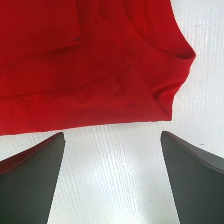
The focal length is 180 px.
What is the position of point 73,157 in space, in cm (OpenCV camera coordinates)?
(-5.0, 6.0, 24.0)

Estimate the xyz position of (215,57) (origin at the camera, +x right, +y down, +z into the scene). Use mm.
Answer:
(116, -61, 203)

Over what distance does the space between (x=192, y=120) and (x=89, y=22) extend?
169mm

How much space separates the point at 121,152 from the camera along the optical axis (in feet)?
0.797

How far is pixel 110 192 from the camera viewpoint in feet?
0.890

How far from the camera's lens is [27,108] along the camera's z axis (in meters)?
0.199

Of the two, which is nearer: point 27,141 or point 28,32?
point 28,32

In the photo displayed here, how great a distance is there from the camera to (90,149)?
237 mm

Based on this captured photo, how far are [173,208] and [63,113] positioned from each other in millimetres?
243

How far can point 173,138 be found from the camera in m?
0.123

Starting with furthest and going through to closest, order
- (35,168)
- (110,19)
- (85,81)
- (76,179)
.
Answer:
1. (76,179)
2. (85,81)
3. (110,19)
4. (35,168)

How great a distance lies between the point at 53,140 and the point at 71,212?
0.690ft

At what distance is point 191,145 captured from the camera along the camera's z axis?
11.0cm

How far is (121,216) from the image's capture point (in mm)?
295

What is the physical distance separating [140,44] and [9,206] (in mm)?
168

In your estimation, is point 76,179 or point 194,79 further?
point 76,179

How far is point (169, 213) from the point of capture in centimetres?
30.2
